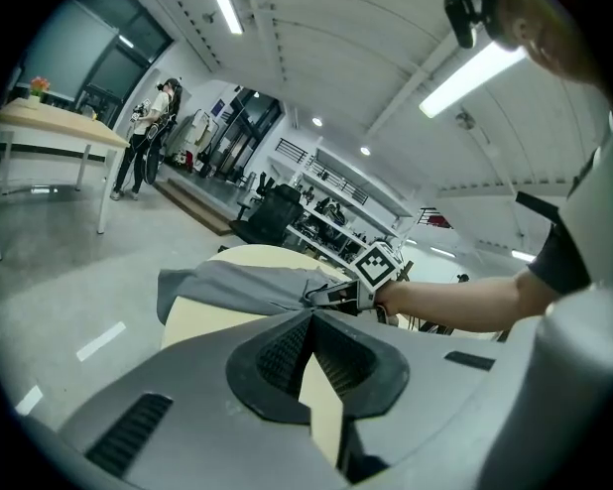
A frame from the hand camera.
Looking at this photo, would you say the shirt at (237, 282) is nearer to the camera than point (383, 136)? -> yes
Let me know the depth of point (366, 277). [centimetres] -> approx. 24.8 cm
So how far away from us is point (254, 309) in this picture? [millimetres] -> approx. 265 mm
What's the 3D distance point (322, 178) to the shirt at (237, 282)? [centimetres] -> approx. 219.4 cm
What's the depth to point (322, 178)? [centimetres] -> approx. 215.0 cm
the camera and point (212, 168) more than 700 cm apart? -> no
